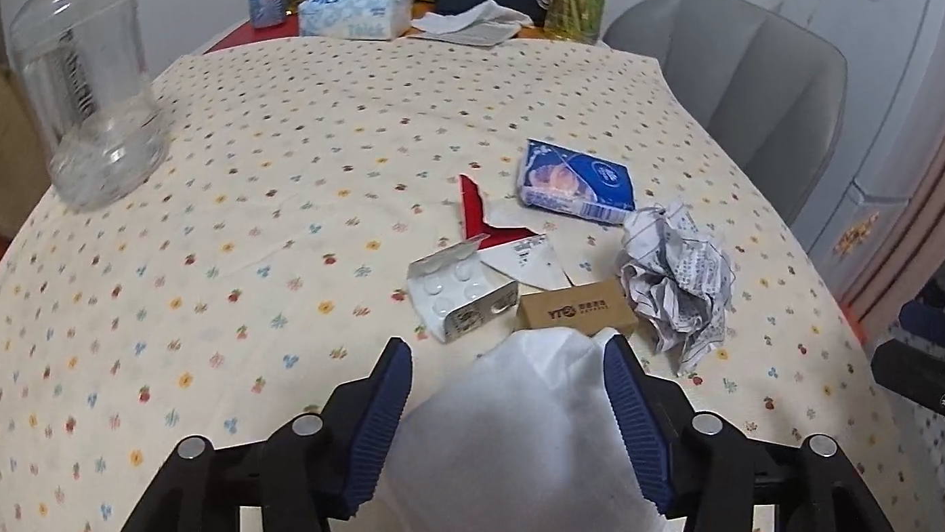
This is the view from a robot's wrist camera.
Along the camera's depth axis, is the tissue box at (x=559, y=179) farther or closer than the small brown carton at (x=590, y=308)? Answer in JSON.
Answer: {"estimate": "farther"}
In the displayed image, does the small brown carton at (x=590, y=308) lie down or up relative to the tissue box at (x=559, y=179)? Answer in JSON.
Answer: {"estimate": "down"}
